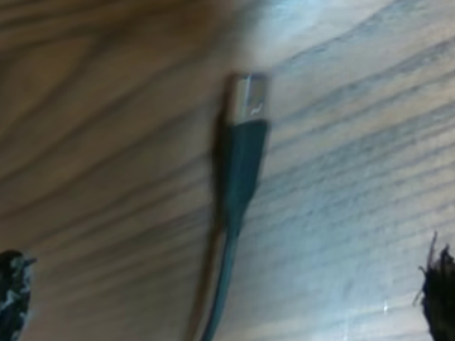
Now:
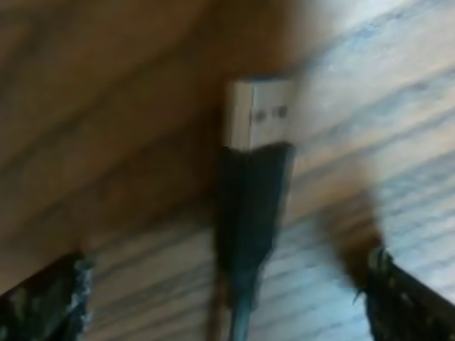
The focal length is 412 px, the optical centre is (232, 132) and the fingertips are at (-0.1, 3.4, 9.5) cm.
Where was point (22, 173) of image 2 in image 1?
[82, 137]
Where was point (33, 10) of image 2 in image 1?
[101, 26]
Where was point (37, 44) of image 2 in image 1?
[102, 49]
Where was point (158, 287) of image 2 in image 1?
[172, 223]
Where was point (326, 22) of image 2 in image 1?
[294, 41]
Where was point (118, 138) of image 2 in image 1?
[151, 114]
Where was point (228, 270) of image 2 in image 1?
[222, 206]
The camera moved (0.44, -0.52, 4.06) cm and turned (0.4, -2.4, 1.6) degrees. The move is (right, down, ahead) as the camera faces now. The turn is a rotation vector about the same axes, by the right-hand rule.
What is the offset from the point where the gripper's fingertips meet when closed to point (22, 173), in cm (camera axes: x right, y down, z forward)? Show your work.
Match in image 1: (82, 137)
Lens distortion: small
With the camera's turn undone = (82, 137) rotated by (-0.4, 2.4, -1.6) degrees = (101, 144)
Shift in x = 101 − 22 = 79 px
Pixels from centre = 101 − 232 = -131 px
Depth = (focal length × move right − pixels from centre × move ahead) / shift = (412 × 0.44 − (-131) × 4.06) / 79 = (181.28 − (-531.86)) / 79 = 713.14 / 79 = 9.0 cm
Right of the camera = (x − centre x) × depth / focal length = (22 − 232) × 9.0 / 412 = -4.6 cm
Down from the camera = (y − centre y) × depth / focal length = (173 − 132) × 9.0 / 412 = 0.9 cm
From the fingertips = (right, down, depth) − fingertips = (-4.6, 0.9, 9.0) − (-0.1, 3.4, 9.5) = (-4.5, -2.5, -0.5) cm
Between the fingers? no
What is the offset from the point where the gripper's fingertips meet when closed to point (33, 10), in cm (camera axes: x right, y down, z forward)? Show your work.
Match in image 1: (101, 26)
Lens distortion: small
With the camera's turn undone = (101, 26) rotated by (-0.4, 2.4, -1.6) degrees = (117, 34)
Shift in x = 117 − 33 = 84 px
Pixels from centre = 117 − 232 = -115 px
Depth = (focal length × move right − pixels from centre × move ahead) / shift = (412 × 0.44 − (-115) × 4.06) / 84 = (181.28 − (-466.9)) / 84 = 648.18 / 84 = 7.7 cm
Right of the camera = (x − centre x) × depth / focal length = (33 − 232) × 7.7 / 412 = -3.7 cm
Down from the camera = (y − centre y) × depth / focal length = (10 − 132) × 7.7 / 412 = -2.3 cm
From the fingertips = (right, down, depth) − fingertips = (-3.7, -2.3, 7.7) − (-0.1, 3.4, 9.5) = (-3.6, -5.7, -1.8) cm
Between the fingers? no
